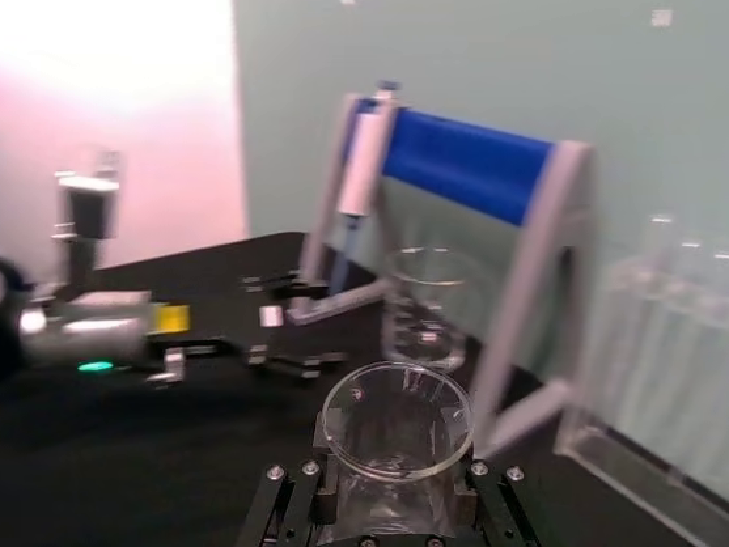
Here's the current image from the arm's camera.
- Report the depth value at point (72, 475). Report lengths in cm.
= 42.0
- Along the viewing direction, how far away is point (87, 131)? Report lengths in cm.
= 92.3
- the depth at point (386, 32)? Report lengths in cm.
= 63.6
- Could you figure out which of point (242, 266) and point (577, 318) is farther away?
= point (242, 266)
- Which object lies further away from the lens, point (28, 89) or point (124, 351)?
= point (28, 89)
